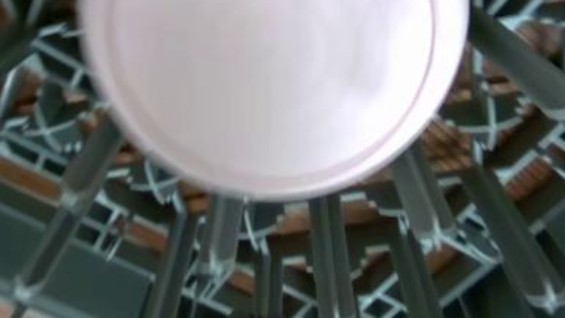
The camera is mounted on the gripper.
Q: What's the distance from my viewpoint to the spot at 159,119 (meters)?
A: Around 0.13 meters.
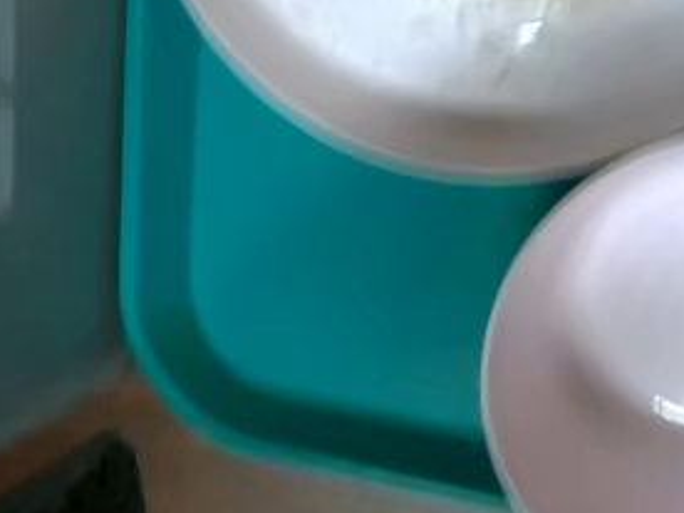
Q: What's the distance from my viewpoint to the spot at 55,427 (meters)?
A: Around 0.29 meters.
